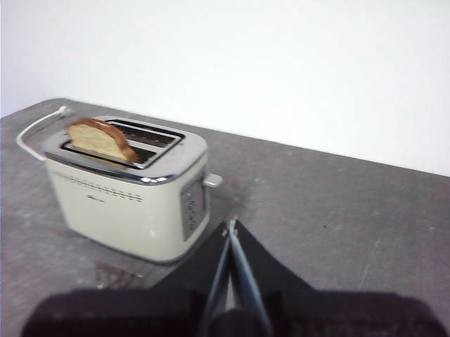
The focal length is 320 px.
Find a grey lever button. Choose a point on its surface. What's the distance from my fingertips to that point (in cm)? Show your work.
Where the fingertips would meet: at (233, 243), depth ≈ 12.3 cm
Grey lever button: at (213, 180), depth ≈ 49.5 cm
Ahead = object depth − fingertip depth = 49.5 − 12.3 = 37.2 cm
Right of the fingertips ≈ -2.8 cm
Down from the fingertips ≈ -0.9 cm
Distance = √(ahead² + right² + down²) = √(37.2² + (-2.8)² + (-0.9)²) = 37.3 cm
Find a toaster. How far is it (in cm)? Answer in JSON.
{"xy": [144, 208], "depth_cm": 44.6}
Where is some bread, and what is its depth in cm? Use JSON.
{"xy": [91, 135], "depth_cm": 45.8}
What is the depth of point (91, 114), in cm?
102.6
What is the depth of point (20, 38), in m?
1.056
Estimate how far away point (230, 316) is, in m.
0.093
